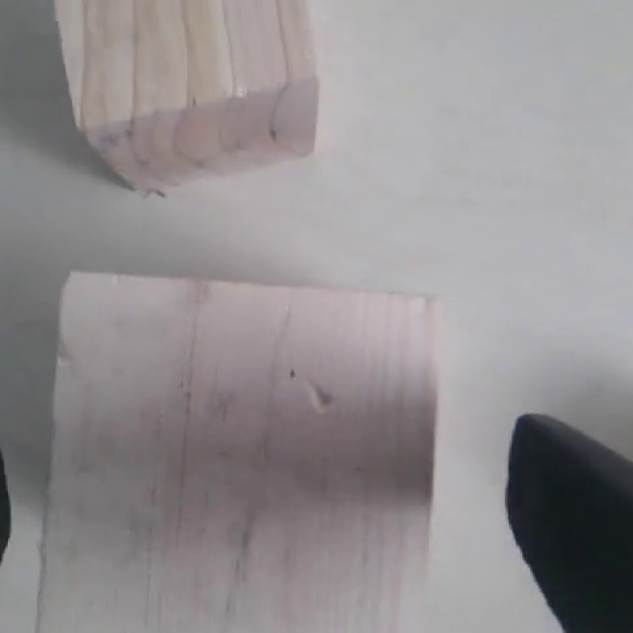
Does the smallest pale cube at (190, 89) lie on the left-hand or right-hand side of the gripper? left
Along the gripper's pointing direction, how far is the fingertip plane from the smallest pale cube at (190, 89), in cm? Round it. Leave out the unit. 6
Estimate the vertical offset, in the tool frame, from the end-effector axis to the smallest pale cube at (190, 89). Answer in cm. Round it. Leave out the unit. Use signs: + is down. -6
